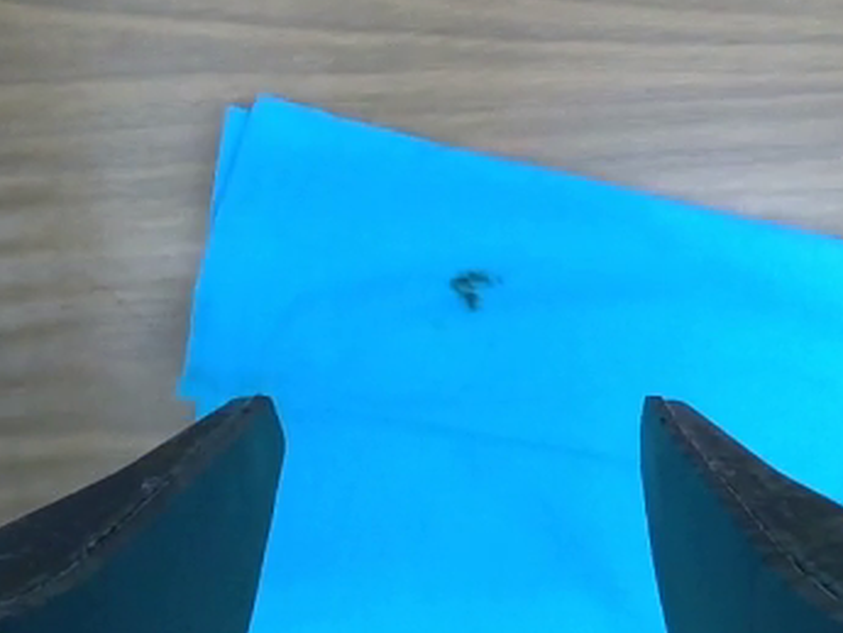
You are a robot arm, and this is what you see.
Checking: how far is the blue cloth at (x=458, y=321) from my camera right now in cm? Leave out the unit.
Answer: 25
am I lined up on the blue cloth to within 3 cm
Answer: No
